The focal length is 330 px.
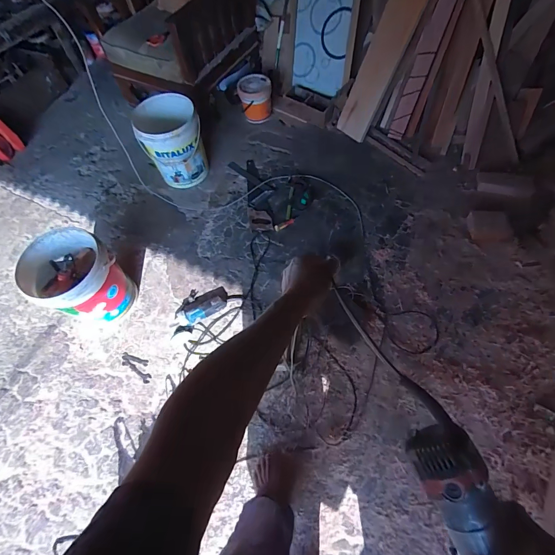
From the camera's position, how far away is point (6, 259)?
5.528 feet

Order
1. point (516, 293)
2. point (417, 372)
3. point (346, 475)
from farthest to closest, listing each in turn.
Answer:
point (516, 293) > point (417, 372) > point (346, 475)

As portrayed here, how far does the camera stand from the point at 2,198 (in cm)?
191.4

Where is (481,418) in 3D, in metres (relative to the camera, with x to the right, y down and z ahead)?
(0.725, 0.501, 1.168)

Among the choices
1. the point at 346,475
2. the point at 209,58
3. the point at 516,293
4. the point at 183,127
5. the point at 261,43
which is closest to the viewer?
the point at 346,475

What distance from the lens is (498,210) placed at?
152.7 cm

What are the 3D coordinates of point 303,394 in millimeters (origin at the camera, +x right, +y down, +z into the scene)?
(101, 448, 1262)

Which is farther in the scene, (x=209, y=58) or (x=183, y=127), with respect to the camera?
(x=209, y=58)

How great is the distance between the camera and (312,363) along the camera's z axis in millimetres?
1316

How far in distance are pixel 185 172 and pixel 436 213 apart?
1292 millimetres

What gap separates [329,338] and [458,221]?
34.32 inches

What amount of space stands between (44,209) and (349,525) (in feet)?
6.834

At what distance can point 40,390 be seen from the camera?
1.350 m

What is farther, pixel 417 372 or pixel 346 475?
pixel 417 372

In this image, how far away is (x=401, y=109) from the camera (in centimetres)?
180.1

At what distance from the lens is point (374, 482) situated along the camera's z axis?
44.36 inches

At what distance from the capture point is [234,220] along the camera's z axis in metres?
1.690

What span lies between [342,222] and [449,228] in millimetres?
510

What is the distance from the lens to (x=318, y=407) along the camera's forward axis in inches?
48.87

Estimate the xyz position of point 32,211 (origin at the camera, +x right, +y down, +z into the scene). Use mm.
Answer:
(-1374, -369, 1838)

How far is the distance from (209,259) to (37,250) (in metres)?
0.679

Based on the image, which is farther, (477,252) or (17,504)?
(477,252)

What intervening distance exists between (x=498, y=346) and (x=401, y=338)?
0.368 m
